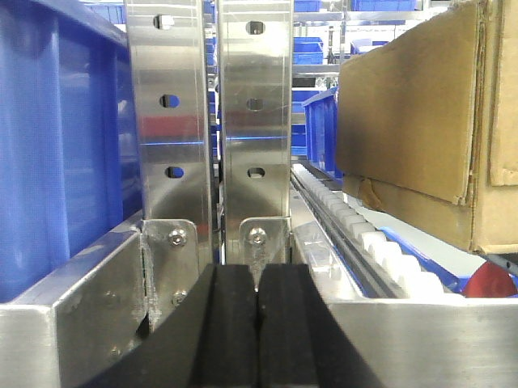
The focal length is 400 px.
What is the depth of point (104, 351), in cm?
21.9
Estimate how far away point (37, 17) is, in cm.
20.7
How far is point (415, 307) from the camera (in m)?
0.174
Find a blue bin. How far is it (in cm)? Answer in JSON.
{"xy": [70, 181], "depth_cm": 25.0}
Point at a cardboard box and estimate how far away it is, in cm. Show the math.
Position in the image: (426, 147)
Edges: (427, 21), (427, 232)
Size in pixels = 232 - 21 = 211 px
Actual size ~ 19.0 cm
Distance = focal length * actual size / size in pixels = 400 * 19.0 / 211 = 36.0 cm
